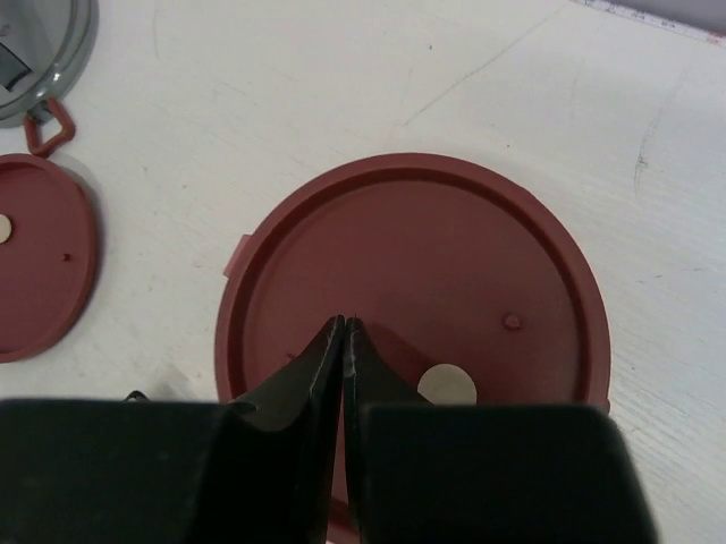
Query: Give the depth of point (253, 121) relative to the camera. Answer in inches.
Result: About 11 inches from the camera.
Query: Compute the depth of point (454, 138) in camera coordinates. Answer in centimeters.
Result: Its depth is about 24 centimeters.
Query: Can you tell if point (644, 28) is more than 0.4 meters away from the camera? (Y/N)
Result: N
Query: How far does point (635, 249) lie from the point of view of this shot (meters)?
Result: Its depth is about 0.21 meters.
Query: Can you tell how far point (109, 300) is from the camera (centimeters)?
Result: Somewhere near 29 centimeters.
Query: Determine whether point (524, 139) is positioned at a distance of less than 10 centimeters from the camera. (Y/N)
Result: N
